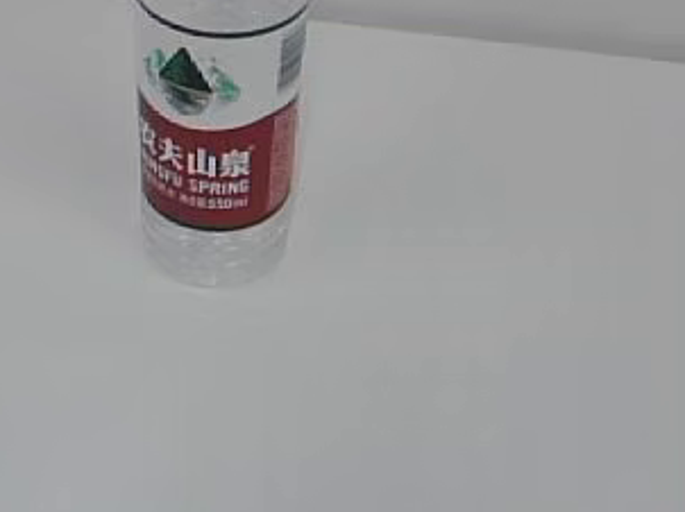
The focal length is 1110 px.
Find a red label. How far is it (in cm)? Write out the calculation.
Location: (212, 180)
Edge pixels: (143, 163), (292, 165)
Size in pixels = sqrt((292 - 143)**2 + (165 - 163)**2) = 149 px
Real size ~ 5.9 cm
Depth = focal length * real size / size in pixels = 1110 * 5.9 / 149 = 44.0 cm
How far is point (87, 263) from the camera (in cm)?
48.5
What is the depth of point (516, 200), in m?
0.519
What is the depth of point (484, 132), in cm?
54.9
